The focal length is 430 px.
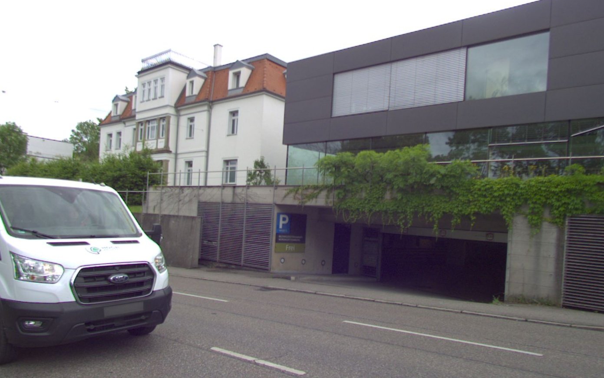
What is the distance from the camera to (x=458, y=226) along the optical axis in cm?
1455

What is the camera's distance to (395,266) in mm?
27794

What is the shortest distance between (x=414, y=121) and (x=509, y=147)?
3.88 metres

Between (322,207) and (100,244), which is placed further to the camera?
(322,207)

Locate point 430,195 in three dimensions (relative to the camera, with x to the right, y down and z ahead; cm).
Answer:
(371, 19, 1285)

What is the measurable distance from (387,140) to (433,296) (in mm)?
7449

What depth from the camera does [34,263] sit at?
17.1 feet

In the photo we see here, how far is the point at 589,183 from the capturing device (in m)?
10.6

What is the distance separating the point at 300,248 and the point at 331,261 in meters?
1.94

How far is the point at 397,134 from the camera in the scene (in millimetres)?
19063

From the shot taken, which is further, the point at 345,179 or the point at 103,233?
the point at 345,179

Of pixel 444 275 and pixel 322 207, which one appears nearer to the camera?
pixel 322 207

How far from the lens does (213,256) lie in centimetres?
1825

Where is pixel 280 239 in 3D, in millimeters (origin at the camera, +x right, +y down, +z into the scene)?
(-856, 1938, 17074)

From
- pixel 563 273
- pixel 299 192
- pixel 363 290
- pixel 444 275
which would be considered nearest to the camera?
pixel 563 273

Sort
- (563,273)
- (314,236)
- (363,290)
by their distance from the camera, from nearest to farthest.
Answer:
(563,273), (363,290), (314,236)

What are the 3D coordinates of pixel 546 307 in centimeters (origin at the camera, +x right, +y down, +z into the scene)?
(553, 262, 1011)

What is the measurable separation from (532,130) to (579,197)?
6.30 metres

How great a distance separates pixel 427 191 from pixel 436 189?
12.7 inches

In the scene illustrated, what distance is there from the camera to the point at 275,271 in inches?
666

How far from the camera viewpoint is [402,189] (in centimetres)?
1337

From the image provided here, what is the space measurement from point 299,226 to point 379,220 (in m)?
3.27

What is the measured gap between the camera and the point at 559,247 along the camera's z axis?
35.4 feet
